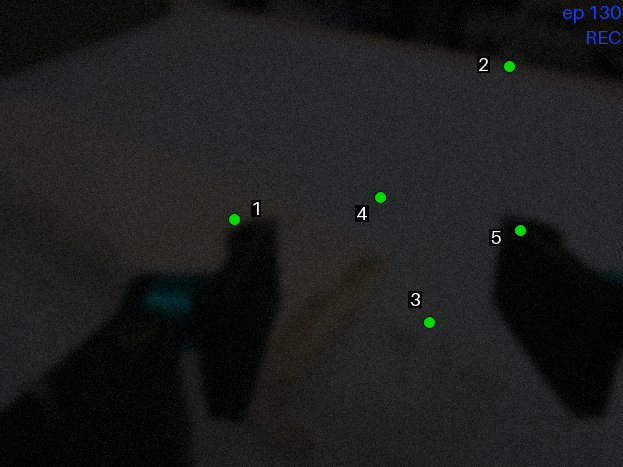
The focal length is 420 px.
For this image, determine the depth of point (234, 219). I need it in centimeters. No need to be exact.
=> approx. 21 cm
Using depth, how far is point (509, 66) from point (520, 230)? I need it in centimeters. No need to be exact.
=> approx. 35 cm
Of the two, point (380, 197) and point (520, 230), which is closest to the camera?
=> point (520, 230)
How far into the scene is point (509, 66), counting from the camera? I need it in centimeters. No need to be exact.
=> approx. 38 cm
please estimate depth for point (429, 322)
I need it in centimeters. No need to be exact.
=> approx. 18 cm
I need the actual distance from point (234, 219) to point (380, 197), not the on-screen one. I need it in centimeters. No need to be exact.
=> approx. 9 cm
